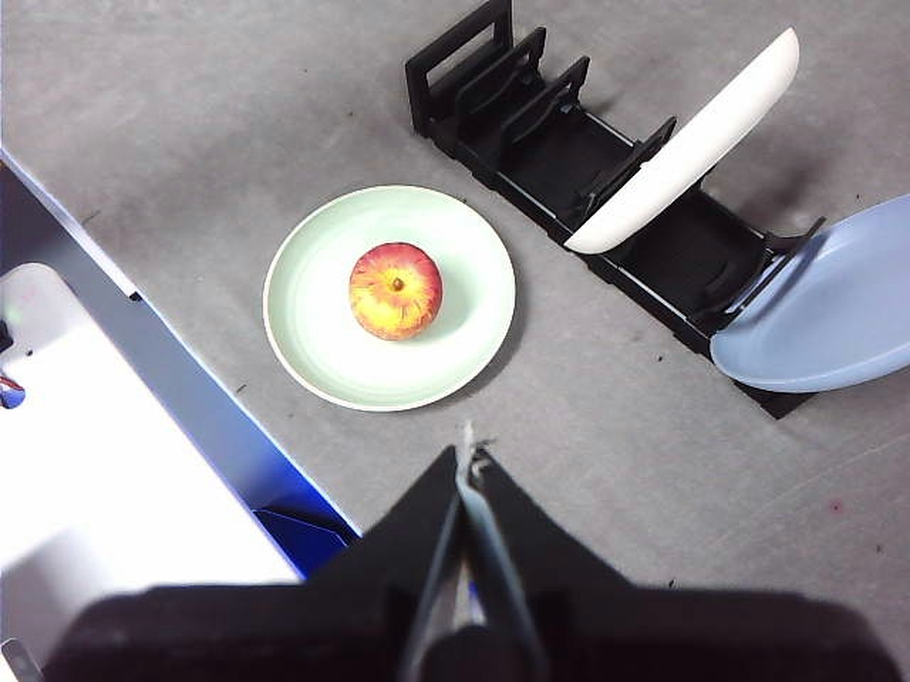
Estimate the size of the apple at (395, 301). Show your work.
Actual span ≈ 7.2 cm
Edge pixels: (395, 243), (395, 340)
Span in pixels = 340 - 243 = 97 px
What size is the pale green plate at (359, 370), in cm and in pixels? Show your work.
Actual span ≈ 19.8 cm
Edge pixels: (263, 298), (514, 298)
Span in pixels = 514 - 263 = 251 px
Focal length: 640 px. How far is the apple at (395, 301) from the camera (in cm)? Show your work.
Depth = focal length × actual span / span in pixels = 640 × 7.2 / 97 = 47.5 cm
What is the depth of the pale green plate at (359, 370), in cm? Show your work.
Depth = focal length × actual span / span in pixels = 640 × 19.8 / 251 = 50.5 cm
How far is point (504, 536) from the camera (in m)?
0.09
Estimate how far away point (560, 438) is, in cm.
48.4
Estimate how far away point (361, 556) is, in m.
0.09
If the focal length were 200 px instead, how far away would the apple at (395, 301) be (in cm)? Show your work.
Depth = focal length × actual span / span in pixels = 200 × 7.2 / 97 = 14.8 cm
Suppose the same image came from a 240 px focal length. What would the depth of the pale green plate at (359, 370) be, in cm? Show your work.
Depth = focal length × actual span / span in pixels = 240 × 19.8 / 251 = 18.9 cm
